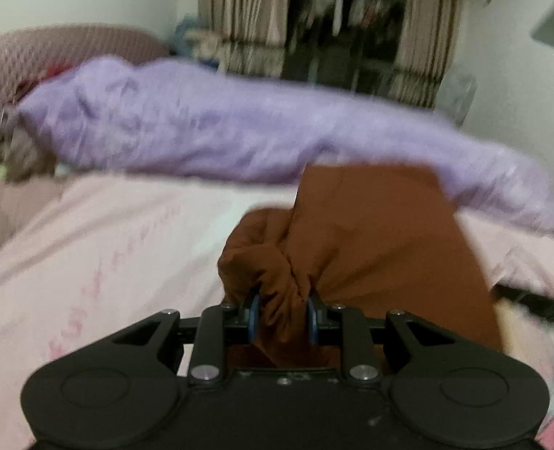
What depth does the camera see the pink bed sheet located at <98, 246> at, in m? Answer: roughly 0.322 m
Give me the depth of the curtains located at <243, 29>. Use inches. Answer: roughly 70.0 in
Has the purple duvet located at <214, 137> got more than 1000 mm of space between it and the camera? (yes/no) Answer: no
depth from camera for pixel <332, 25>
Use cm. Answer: roughly 224.4 cm
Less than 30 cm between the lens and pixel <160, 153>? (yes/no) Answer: no
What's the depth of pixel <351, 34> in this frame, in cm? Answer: roughly 233.2 cm
